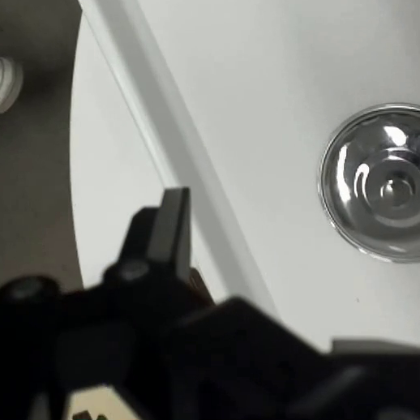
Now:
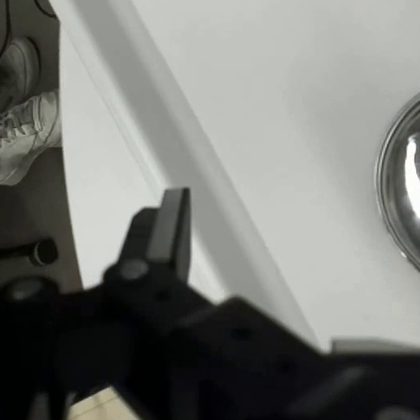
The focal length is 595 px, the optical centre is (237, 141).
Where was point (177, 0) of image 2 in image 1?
[183, 25]
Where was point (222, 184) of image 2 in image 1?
[202, 165]
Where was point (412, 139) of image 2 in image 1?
[345, 146]
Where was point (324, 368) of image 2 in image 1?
on the gripper
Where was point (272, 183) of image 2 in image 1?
[241, 168]
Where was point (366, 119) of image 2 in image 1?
[315, 129]
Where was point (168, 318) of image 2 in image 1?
on the gripper
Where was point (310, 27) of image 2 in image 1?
[283, 60]
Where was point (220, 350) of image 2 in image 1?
on the gripper
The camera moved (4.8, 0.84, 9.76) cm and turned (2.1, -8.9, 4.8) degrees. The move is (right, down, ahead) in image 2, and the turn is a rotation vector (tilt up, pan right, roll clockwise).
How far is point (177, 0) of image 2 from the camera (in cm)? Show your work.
In image 1: (183, 25)
Lens distortion: small
Without the rotation = (183, 25) rotated by (-2.1, 8.9, -4.8) degrees = (267, 49)
Shift in x = 267 − 177 = 90 px
Pixels from centre = 267 − 237 = 30 px
Depth = (focal length × move right − pixels from centre × move ahead) / shift = (595 × 4.8 − 30 × 9.76) / 90 = (2856 − 292.8) / 90 = 2563.2 / 90 = 28.5 cm
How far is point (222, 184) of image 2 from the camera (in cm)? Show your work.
In image 1: (202, 165)
Lens distortion: small
Without the rotation = (202, 165) rotated by (-2.1, 8.9, -4.8) degrees = (298, 186)
Shift in x = 298 − 222 = 76 px
Pixels from centre = 298 − 237 = 61 px
Depth = (focal length × move right − pixels from centre × move ahead) / shift = (595 × 4.8 − 61 × 9.76) / 76 = (2856 − 595.36) / 76 = 2260.64 / 76 = 29.7 cm
